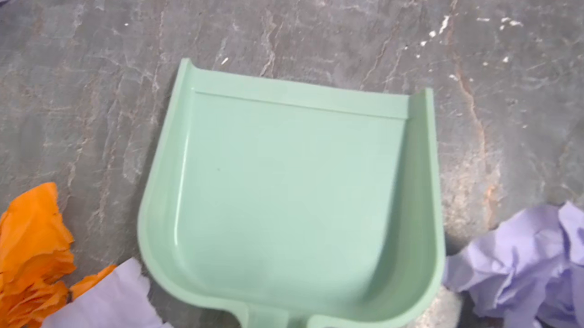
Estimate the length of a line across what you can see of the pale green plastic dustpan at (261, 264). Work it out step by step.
True size ≈ 13.2 cm
Edge pixels: (140, 249), (438, 287)
Size in the image = √((438 − 140)² + (287 − 249)²) = 300 px
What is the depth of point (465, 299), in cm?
15.8
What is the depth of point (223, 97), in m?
0.185
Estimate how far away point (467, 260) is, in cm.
14.5
